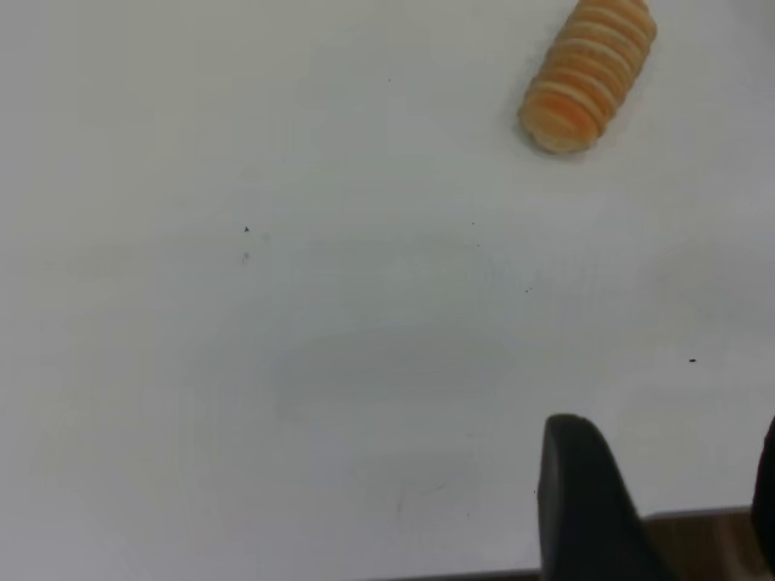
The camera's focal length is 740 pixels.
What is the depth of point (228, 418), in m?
0.45
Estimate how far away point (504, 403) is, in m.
0.45
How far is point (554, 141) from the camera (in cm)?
51.3
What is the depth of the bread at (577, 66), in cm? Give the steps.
Real span ≈ 6.4 cm
Opposite edges: (548, 50), (627, 94)
Apparent span = √((627 − 548)² + (94 − 50)²) = 90 px
Depth = focal length × real span ÷ apparent span = 740 × 6.4 ÷ 90 = 52.6 cm
